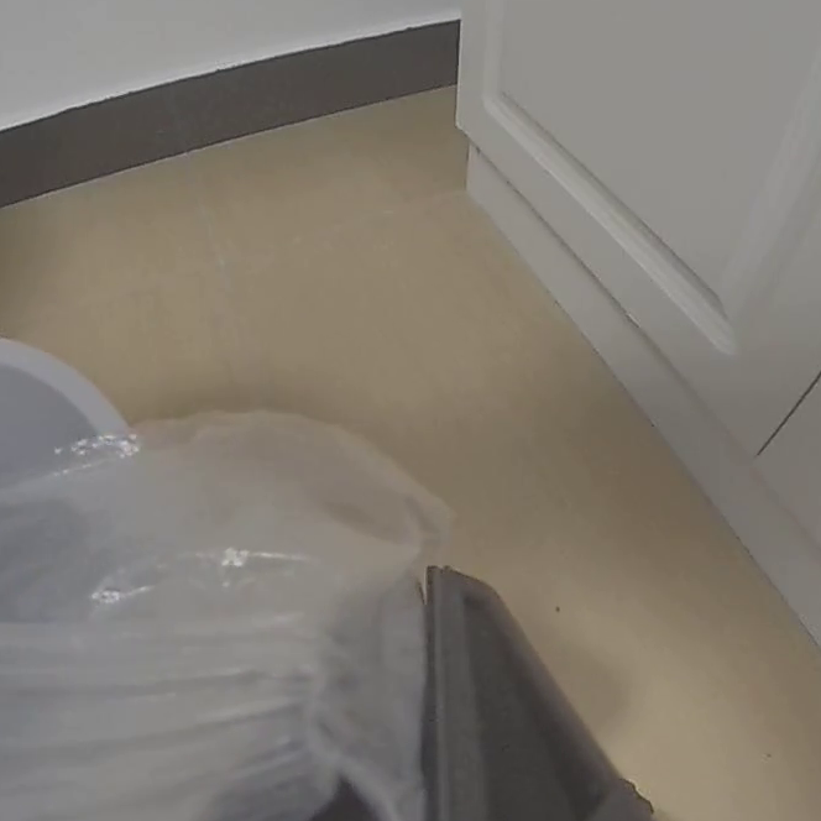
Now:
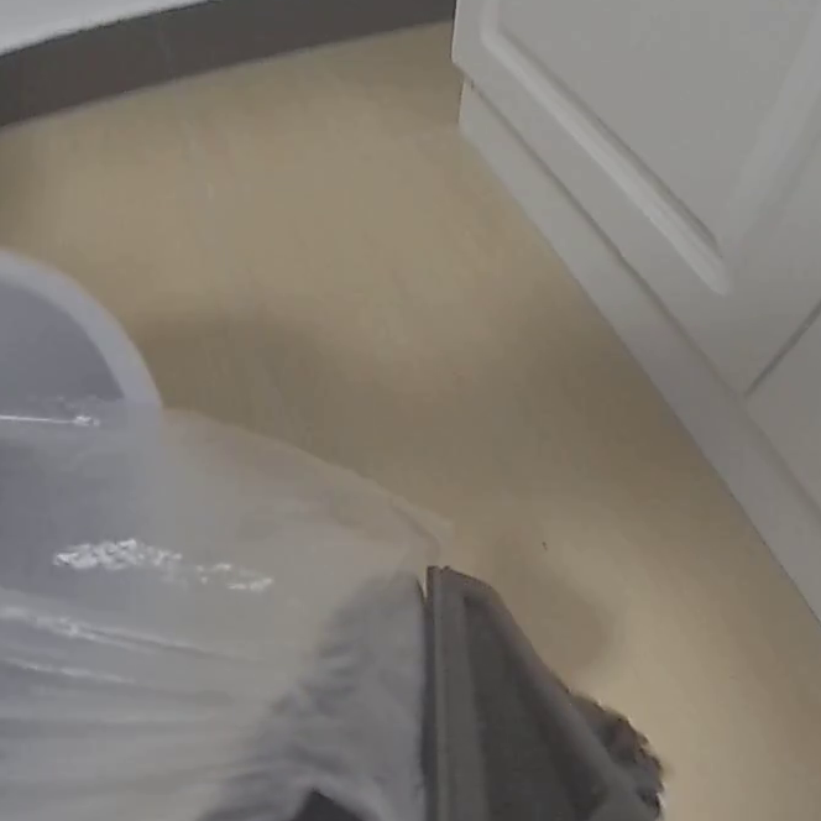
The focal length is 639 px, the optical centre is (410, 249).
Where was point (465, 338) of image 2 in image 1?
[476, 403]
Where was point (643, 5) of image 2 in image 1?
[636, 68]
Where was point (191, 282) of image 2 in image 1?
[202, 352]
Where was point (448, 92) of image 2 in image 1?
[454, 156]
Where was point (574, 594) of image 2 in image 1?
[589, 660]
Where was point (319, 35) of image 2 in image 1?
[327, 101]
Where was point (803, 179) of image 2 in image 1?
[801, 238]
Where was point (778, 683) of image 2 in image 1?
[802, 744]
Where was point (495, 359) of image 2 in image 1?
[506, 423]
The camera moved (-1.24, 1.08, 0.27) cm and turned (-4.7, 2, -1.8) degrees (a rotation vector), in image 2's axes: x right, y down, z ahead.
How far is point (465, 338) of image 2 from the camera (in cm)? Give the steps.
Same point in image 1: (476, 403)
Lens distortion: small
With the camera's turn undone = (476, 403) rotated by (4.7, -2, 1.8) degrees = (449, 350)
Disparity in x = 449 - 465 = -16 px
Pixels from centre = 449 - 410 = 39 px
Depth = (focal length · move right - pixels from centre · move ahead) / disparity = (639 · (-1.24) - 39 · 0.27) / (-16) = (-792.36 - 10.53) / (-16) = -802.89 / (-16) = 50.2 cm
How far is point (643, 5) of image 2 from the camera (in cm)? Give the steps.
Same point in image 1: (636, 68)
Lens distortion: too large to triangulate
Depth ≈ 34.7 cm
